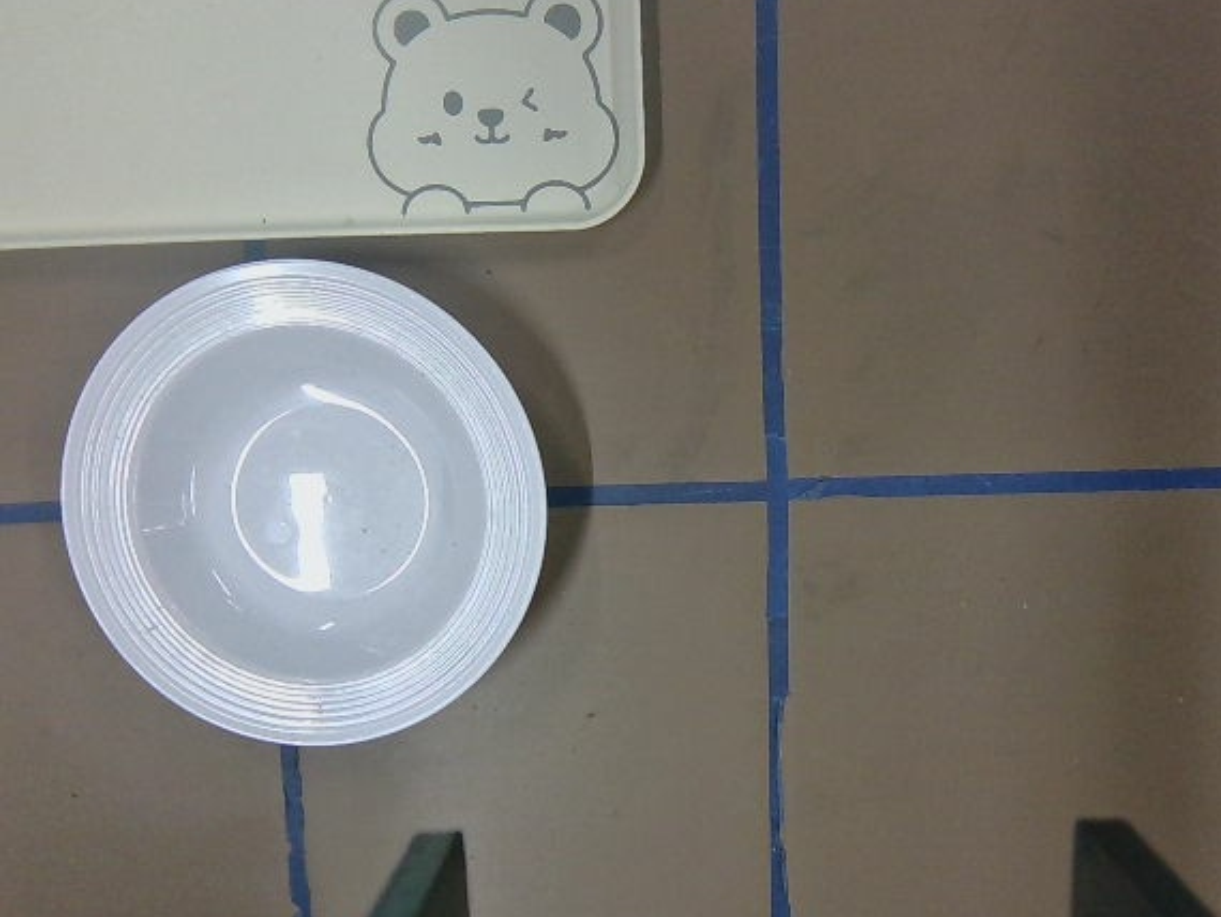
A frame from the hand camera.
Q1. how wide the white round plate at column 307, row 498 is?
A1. About 22.0 centimeters.

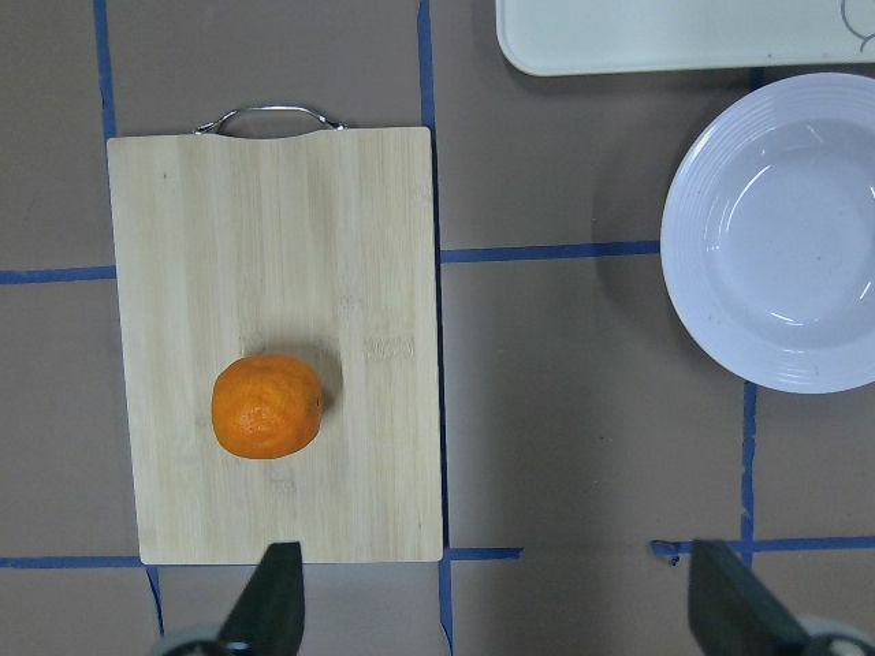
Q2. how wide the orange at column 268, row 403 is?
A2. About 7.4 centimeters.

